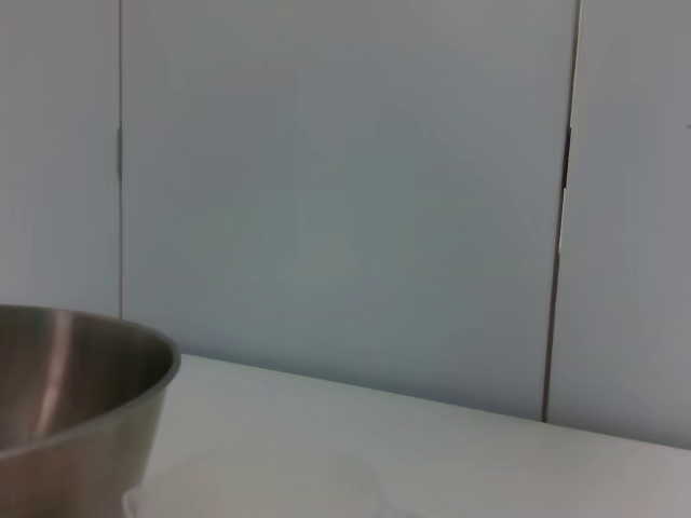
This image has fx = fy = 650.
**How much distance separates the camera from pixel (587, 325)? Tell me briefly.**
In this image, the depth of pixel (587, 325) is roughly 47.0 cm.

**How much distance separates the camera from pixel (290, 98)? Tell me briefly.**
In this image, the depth of pixel (290, 98) is roughly 54.9 cm.

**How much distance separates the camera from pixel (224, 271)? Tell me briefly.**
In this image, the depth of pixel (224, 271) is roughly 59.7 cm.

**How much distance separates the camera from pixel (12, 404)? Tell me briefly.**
In this image, the depth of pixel (12, 404) is roughly 31.8 cm.

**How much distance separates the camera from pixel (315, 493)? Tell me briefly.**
In this image, the depth of pixel (315, 493) is roughly 35.2 cm.

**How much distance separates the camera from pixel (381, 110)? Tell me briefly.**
In this image, the depth of pixel (381, 110) is roughly 51.6 cm.

